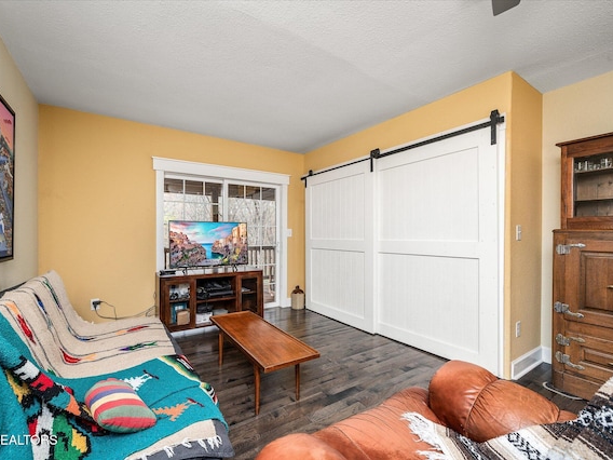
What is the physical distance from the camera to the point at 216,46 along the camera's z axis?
1979mm

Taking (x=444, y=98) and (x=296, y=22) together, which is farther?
(x=444, y=98)

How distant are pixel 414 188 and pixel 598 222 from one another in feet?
4.60

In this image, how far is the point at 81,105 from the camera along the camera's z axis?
2.88m

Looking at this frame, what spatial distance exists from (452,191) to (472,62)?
1.05m

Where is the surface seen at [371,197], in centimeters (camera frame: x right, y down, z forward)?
(79, -40, 339)

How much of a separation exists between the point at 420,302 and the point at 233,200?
2.84 m

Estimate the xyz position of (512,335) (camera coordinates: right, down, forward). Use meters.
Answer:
(1.68, 0.86, 2.29)

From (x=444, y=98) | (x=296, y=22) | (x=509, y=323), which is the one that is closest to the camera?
(x=296, y=22)

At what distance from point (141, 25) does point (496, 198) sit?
9.42 feet

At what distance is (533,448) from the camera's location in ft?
2.77

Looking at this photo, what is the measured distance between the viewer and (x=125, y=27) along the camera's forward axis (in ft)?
5.87

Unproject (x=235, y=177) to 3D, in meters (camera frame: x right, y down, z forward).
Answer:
(-1.01, -0.75, 4.00)

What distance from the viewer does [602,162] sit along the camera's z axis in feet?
6.93

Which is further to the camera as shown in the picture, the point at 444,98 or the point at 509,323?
the point at 444,98

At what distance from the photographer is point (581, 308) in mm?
2093

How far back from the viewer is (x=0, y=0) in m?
1.57

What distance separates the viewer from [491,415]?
1034 millimetres

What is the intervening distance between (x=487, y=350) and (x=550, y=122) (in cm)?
215

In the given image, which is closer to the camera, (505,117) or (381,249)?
(505,117)

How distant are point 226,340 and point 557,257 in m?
3.17

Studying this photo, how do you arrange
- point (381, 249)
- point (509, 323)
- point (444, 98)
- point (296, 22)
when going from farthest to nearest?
point (381, 249), point (444, 98), point (509, 323), point (296, 22)

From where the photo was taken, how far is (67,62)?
7.05 feet
